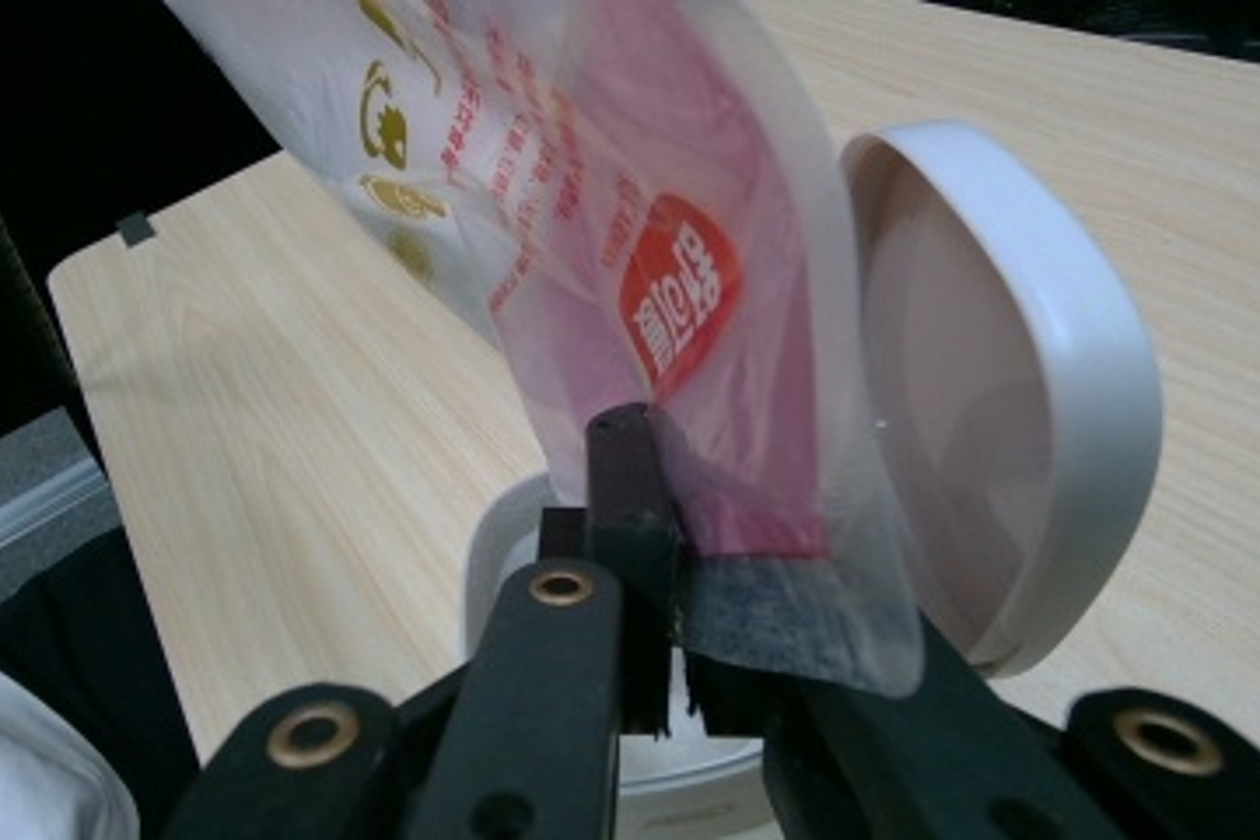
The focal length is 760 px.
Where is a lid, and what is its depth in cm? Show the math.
Position in the image: (988, 390)
Edge pixels: (982, 134), (1052, 650)
Apparent size = sqrt((1052 - 982)^2 + (650 - 134)^2) = 521 px
Actual size: about 6.8 cm
Depth = focal length * actual size / apparent size = 760 * 6.8 / 521 = 9.9 cm
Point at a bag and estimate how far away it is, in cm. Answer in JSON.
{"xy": [607, 211], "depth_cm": 9.4}
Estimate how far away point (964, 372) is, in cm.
10.8
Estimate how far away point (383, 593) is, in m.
0.29
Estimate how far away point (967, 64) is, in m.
0.46
